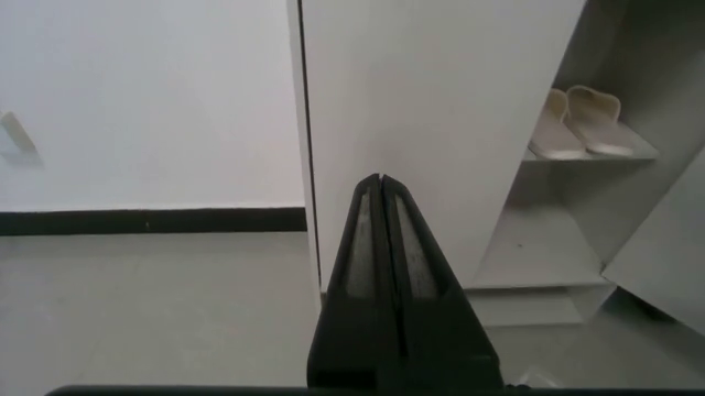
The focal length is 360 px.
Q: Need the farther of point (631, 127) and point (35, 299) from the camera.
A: point (35, 299)
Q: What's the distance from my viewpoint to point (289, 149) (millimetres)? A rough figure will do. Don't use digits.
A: seven hundred seventeen millimetres
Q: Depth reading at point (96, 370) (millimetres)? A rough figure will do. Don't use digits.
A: six hundred forty-eight millimetres
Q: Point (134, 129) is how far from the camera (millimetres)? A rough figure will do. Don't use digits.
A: six hundred seventy-eight millimetres
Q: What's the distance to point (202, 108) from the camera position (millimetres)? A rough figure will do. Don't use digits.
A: six hundred fifty-five millimetres
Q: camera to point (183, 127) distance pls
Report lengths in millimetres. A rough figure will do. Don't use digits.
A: six hundred seventy-nine millimetres
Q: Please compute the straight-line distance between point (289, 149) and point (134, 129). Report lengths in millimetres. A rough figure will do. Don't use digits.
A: two hundred eighty-nine millimetres
